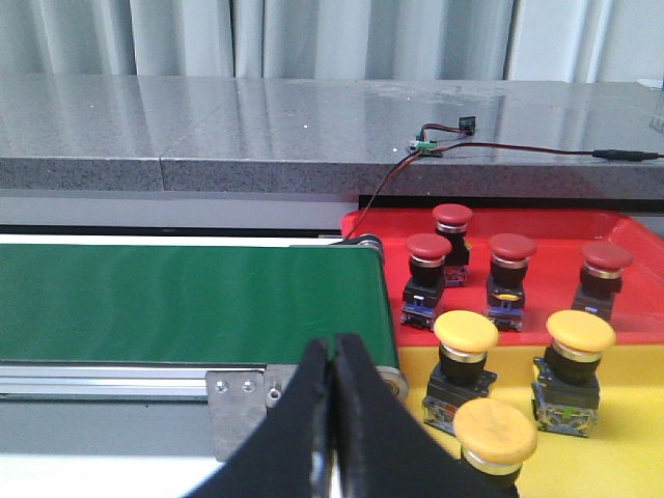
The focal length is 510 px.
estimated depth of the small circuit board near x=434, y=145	56.4 centimeters
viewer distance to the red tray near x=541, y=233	58.7 centimeters
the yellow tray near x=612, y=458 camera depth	31.4 centimeters
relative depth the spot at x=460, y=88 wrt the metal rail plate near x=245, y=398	69.8 centimeters
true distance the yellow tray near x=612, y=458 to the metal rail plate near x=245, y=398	22.6 centimeters
